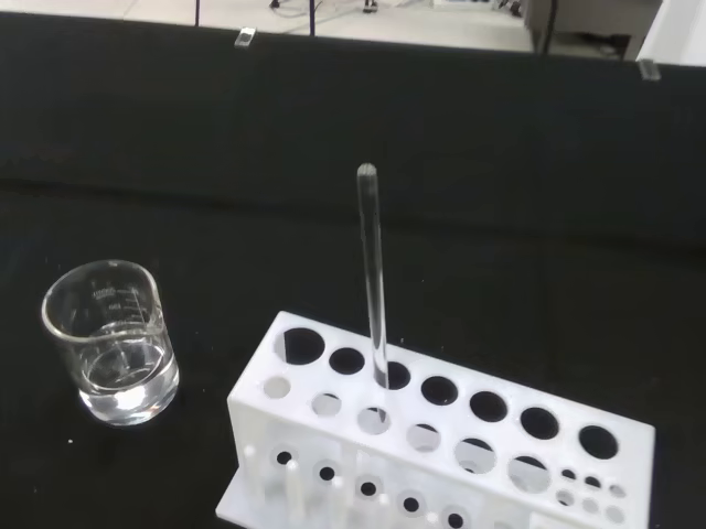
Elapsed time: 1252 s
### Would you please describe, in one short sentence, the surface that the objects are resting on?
The objects are on a black surface.

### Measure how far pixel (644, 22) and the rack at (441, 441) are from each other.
2.190 metres.

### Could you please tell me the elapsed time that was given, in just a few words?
1252 s

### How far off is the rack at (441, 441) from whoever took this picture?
0.361 metres.

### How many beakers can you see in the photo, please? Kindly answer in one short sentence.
There is one beaker.

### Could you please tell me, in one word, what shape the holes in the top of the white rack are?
Round

